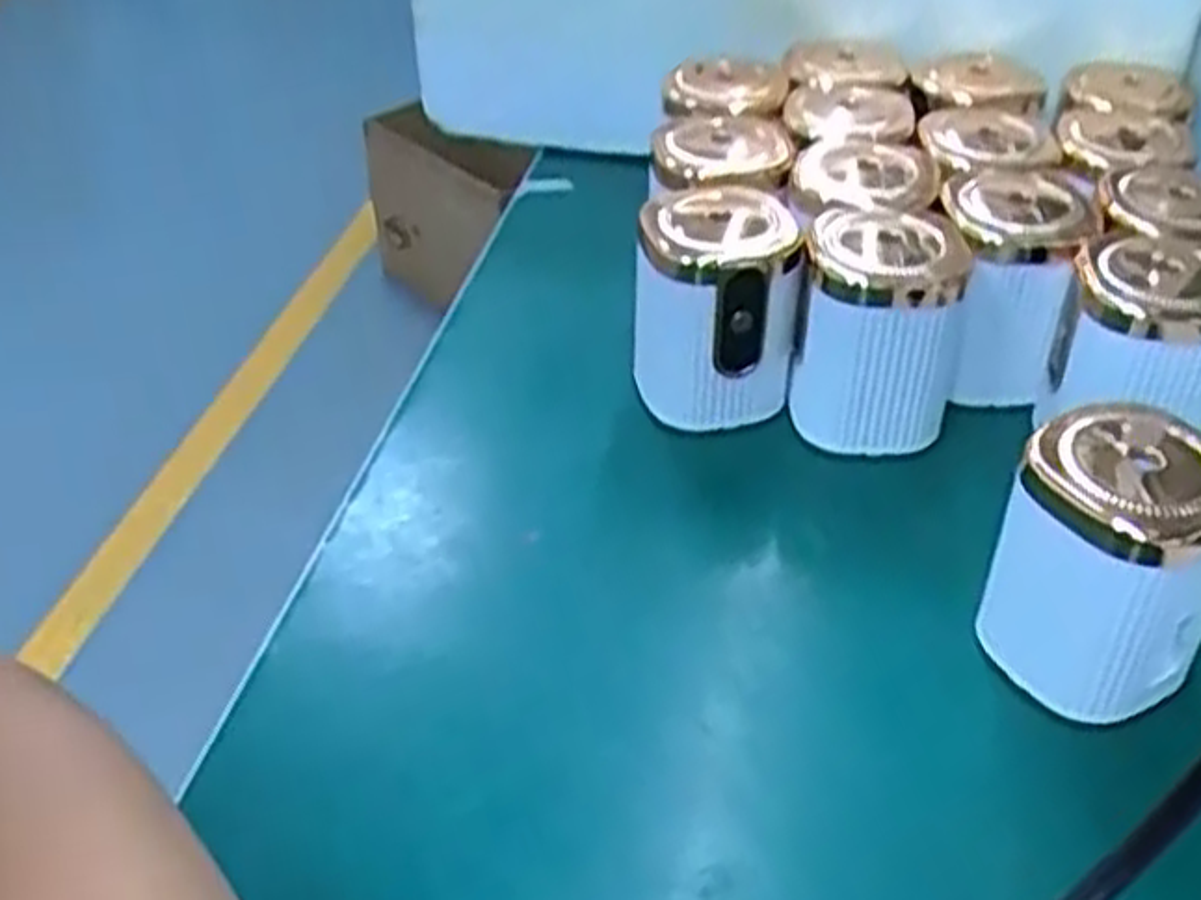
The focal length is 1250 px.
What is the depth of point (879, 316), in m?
0.43
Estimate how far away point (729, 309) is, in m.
0.45
